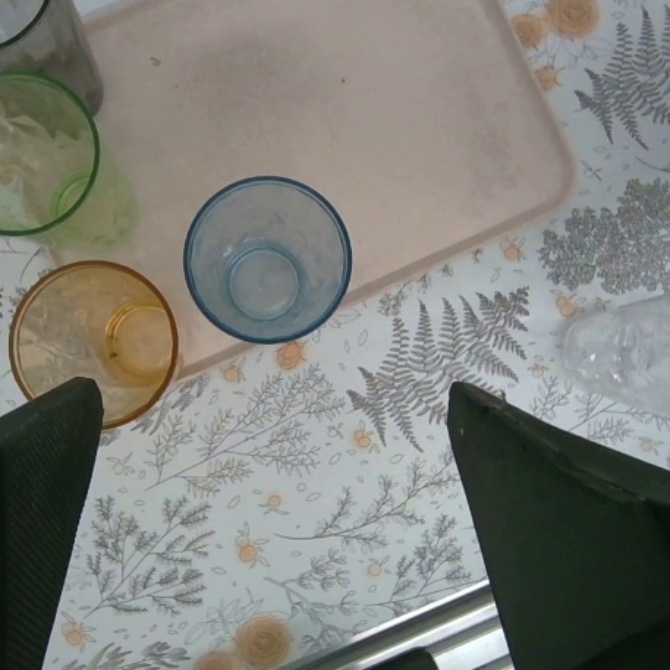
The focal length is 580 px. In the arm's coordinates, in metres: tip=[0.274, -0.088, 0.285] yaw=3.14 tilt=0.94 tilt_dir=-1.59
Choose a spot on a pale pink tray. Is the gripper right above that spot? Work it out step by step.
Pale pink tray: pixel (378, 87)
Where the gripper would land: (267, 372)
Error right in the image ~ 0.085 m
Error up in the image ~ 0.213 m
Image right, in the arm's axes = (cos(yaw), sin(yaw)) = (cos(3.14), sin(3.14)) = (-1.000, 0.002)
Image up, in the arm's axes = (-sin(yaw), cos(yaw)) = (-0.002, -1.000)
Move = error right * image right + error up * image up = 0.085 * (-1.000, 0.002) + 0.213 * (-0.002, -1.000) = (-0.085, -0.213) m
Goal = tip + move = (0.274, -0.088) + (-0.085, -0.213) = (0.189, -0.301) m
Distance to move = sqrt((-0.085)**2 + (-0.213)**2) = 0.229 m
Lined up (within 0.02 m)? 0.229 >= 0.02, so no
